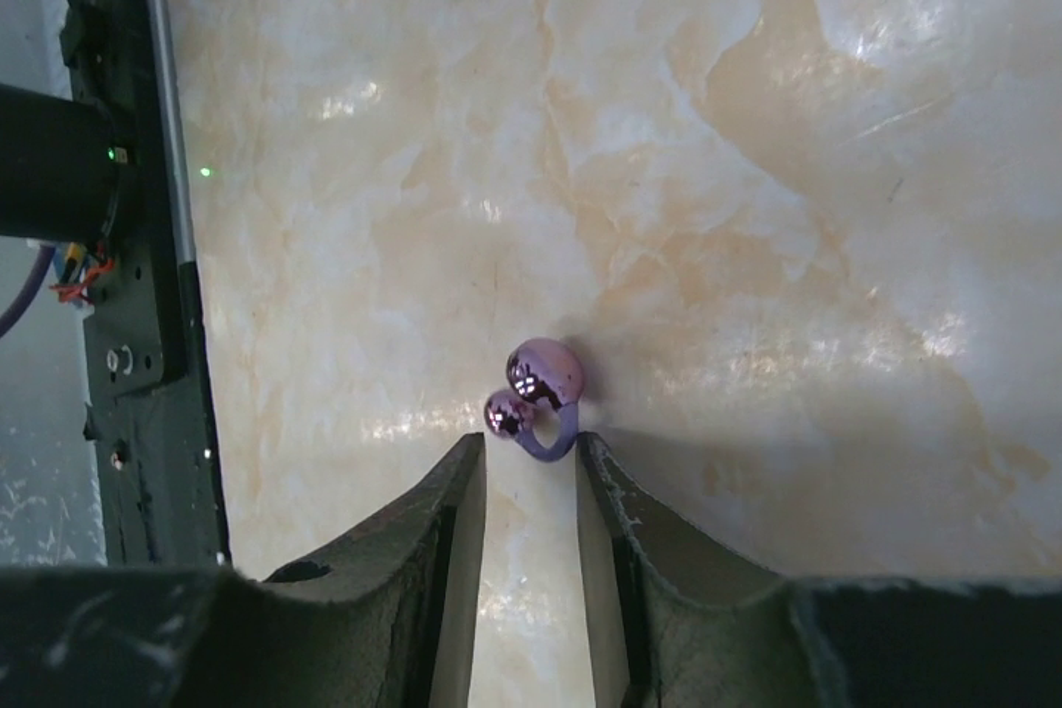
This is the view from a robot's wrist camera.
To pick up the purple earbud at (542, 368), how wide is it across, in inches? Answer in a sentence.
The span of the purple earbud at (542, 368) from edge to edge is 0.7 in.
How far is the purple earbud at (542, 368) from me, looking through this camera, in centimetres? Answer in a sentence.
The purple earbud at (542, 368) lies at roughly 14.5 cm from the camera.
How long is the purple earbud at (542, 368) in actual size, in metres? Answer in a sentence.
The real-world length of the purple earbud at (542, 368) comes to approximately 0.026 m.
